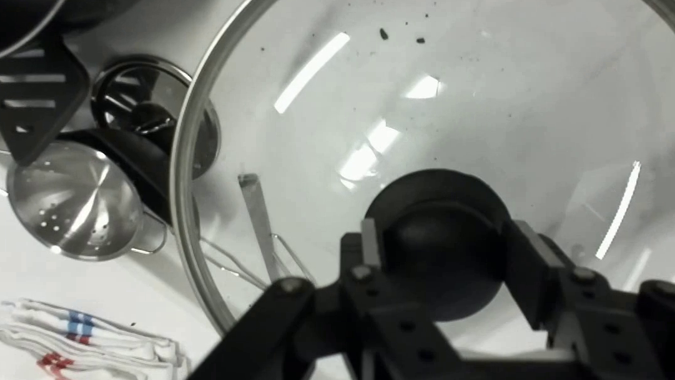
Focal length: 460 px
Q: What distance separates the metal colander at (75,203) from the camera? (Unit: centimeters)
A: Around 33 cm.
Q: I want the one farther from the camera, the spot at pixel (253,185) or the spot at pixel (184,24).
A: Probably the spot at pixel (253,185).
Q: please estimate depth for the black slotted spatula at (31,90)
(Unit: centimeters)
A: About 30 cm.
Q: What's the front-to-back distance from the spot at pixel (77,75) to the spot at pixel (2,369), relative to the camera? (Unit: centimeters)
A: Just about 24 cm.
Q: Is the distance from the camera to the spot at pixel (346,174) greater than the distance to the spot at pixel (49,314)?
A: no
